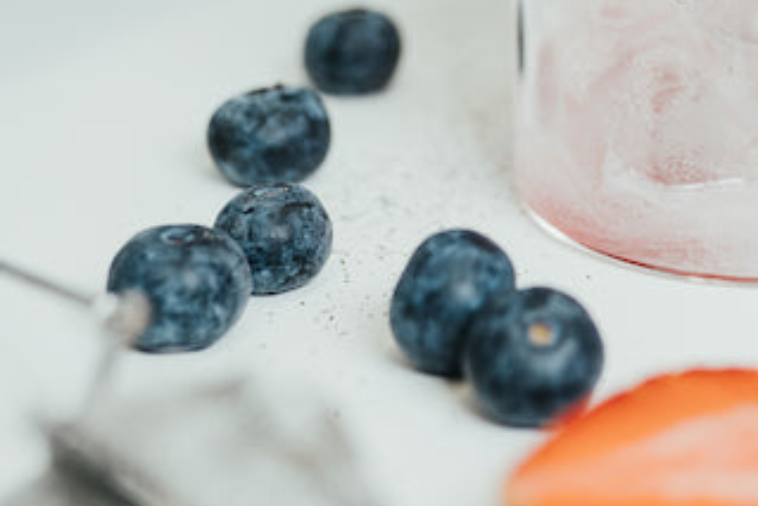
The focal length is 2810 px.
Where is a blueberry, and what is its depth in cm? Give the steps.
Position in the image: (445, 295)
Edges: (412, 362), (481, 233)
Apparent size = √((481 − 412)² + (362 − 233)²) = 146 px
Physical size ≈ 1.8 cm
Depth = focal length × physical size ÷ apparent size = 2810 × 1.8 ÷ 146 = 34.6 cm
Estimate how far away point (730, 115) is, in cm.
37.7
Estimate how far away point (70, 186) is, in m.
0.406
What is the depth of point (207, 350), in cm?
35.8
